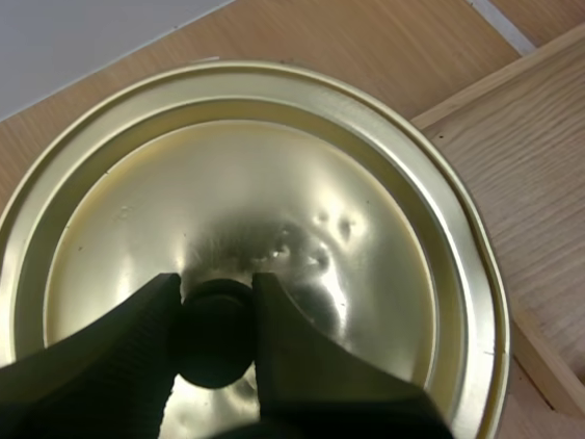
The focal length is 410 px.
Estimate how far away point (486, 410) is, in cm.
12.0
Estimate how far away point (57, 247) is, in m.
0.145
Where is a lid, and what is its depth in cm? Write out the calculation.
Location: (221, 169)
Opposite edges: (11, 201), (496, 268)
Size in pixels = sqrt((496 - 11)**2 + (268 - 201)**2) = 490 px
True size ~ 16.1 cm
Depth = focal length * true size / size in pixels = 410 * 16.1 / 490 = 13.5 cm
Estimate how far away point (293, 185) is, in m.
0.140
